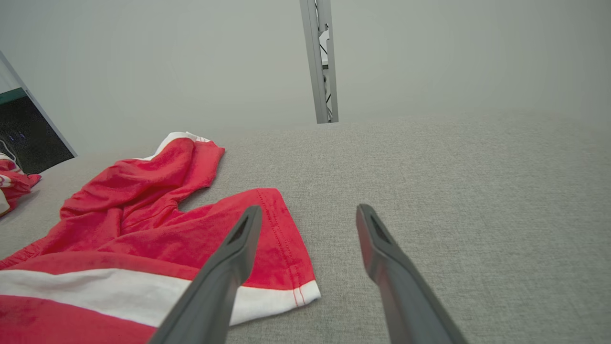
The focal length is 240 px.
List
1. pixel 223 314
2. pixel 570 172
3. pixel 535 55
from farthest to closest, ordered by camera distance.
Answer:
pixel 535 55 > pixel 570 172 > pixel 223 314

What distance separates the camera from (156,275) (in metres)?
0.162

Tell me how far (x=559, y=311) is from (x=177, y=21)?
0.812m

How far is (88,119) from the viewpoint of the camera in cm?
77.2

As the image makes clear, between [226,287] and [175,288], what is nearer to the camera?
[226,287]

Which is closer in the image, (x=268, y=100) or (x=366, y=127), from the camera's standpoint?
(x=366, y=127)

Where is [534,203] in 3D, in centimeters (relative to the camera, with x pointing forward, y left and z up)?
(19.8, -20.1, -2.9)

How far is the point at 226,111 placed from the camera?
71.1 cm

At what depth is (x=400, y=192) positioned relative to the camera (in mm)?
230

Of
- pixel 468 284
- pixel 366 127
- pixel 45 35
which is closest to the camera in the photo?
pixel 468 284

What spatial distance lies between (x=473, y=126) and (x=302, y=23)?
452 millimetres

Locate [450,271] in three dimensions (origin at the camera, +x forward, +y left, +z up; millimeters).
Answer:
(161, -101, -70)

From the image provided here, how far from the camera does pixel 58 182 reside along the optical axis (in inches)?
16.46

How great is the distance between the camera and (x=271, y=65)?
63.1 centimetres

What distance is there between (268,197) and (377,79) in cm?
54.1

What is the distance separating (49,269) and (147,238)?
0.267ft

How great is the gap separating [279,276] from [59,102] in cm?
102.5

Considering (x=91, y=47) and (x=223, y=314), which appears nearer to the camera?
(x=223, y=314)

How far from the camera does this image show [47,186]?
412 millimetres

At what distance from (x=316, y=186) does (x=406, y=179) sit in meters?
0.094

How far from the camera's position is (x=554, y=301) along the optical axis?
0.135 meters

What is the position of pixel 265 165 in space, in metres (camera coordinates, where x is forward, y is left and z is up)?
(0.308, 0.051, 0.007)

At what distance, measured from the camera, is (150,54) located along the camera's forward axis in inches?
25.30
